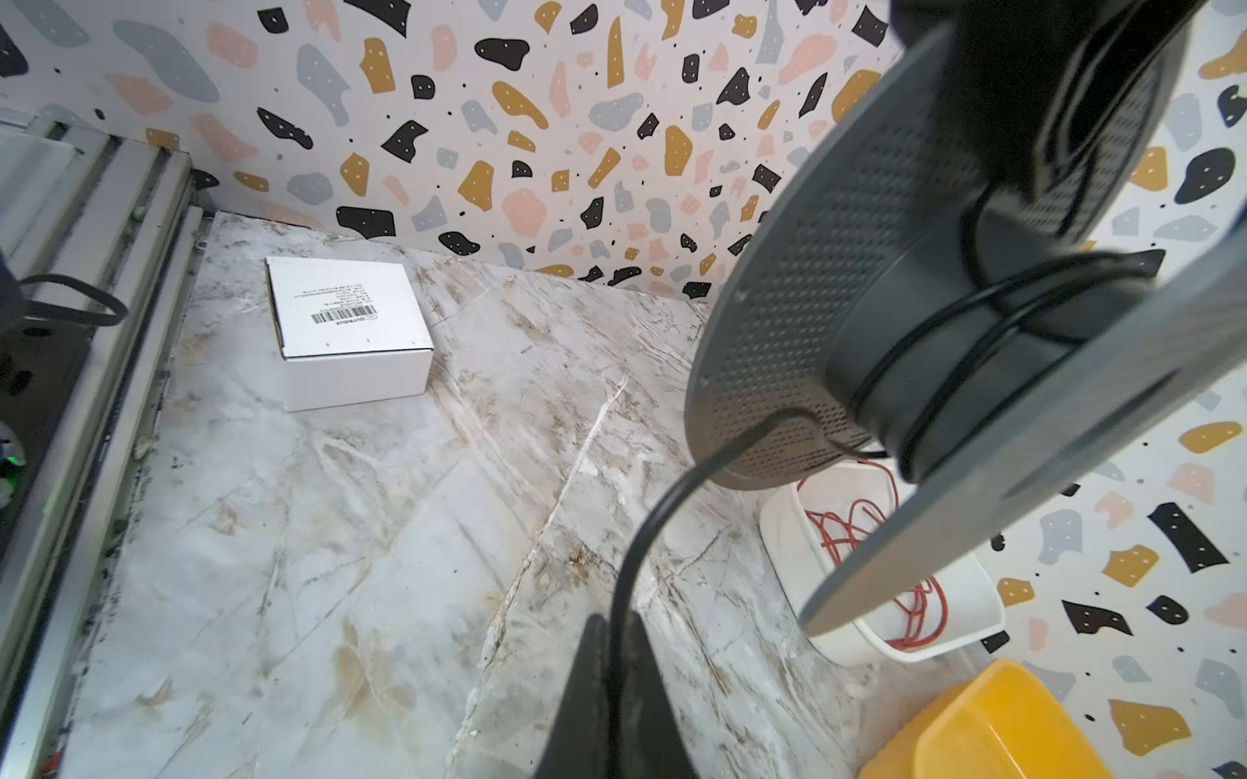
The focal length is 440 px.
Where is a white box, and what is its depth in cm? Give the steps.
Position in the image: (352, 333)
Edges: (342, 260), (362, 402)
Size in the image = sqrt((362 - 342)^2 + (402 - 260)^2) = 143 px
Real size ≈ 10.1 cm
Depth = focal length * real size / size in the image = 440 * 10.1 / 143 = 31.1 cm
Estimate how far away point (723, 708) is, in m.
0.306
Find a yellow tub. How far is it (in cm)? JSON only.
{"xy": [994, 728], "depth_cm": 39.6}
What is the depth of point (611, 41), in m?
0.449
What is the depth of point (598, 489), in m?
0.373
